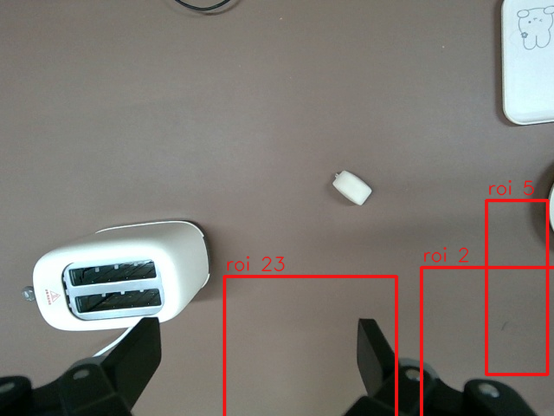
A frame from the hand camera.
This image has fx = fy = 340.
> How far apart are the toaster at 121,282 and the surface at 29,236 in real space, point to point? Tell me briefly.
Approximately 29.3 centimeters.
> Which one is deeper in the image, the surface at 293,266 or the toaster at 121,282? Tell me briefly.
the surface at 293,266
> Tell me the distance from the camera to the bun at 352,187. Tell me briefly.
It's about 56.0 centimeters away.
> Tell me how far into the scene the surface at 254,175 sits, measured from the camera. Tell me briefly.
About 59.3 centimeters from the camera.
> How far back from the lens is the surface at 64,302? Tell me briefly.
Approximately 47.7 centimeters.
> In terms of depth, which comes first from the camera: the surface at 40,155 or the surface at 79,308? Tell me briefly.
The surface at 79,308 is the nearer one.
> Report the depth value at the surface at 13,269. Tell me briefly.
Somewhere near 63.4 centimeters.
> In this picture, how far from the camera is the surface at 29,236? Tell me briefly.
It's 62.5 centimeters away.
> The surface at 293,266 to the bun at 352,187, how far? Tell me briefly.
Around 17.7 centimeters, point to point.
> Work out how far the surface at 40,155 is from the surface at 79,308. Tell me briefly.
Around 30.8 centimeters.
